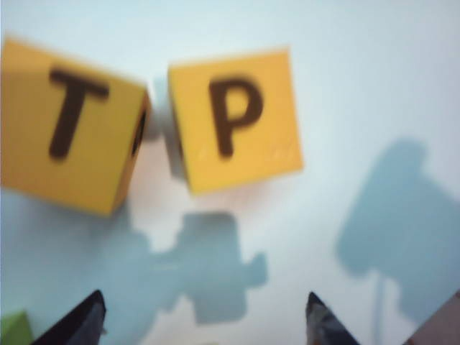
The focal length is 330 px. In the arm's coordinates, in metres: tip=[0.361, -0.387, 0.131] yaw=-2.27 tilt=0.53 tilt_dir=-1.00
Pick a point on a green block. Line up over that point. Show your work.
Green block: pixel (16, 333)
Where the gripper would land: (191, 239)
Error right in the image ≈ -0.085 m
Error up in the image ≈ -0.042 m
Image right, in the arm's axes = (cos(yaw), sin(yaw)) = (cos(-2.27), sin(-2.27)) = (-0.644, -0.765)
Image up, in the arm's axes = (-sin(yaw), cos(yaw)) = (0.765, -0.644)
Move = error right × image right + error up × image up = -0.085 × (-0.644, -0.765) + (-0.042) × (0.765, -0.644) = (0.023, 0.092) m
Goal = tip + move = (0.361, -0.387) + (0.023, 0.092) = (0.384, -0.295) m
Length of the move = √(0.023² + 0.092²) = 0.095 m
Lined up before moving (within 0.02 m)? 0.095 ≥ 0.02, so no
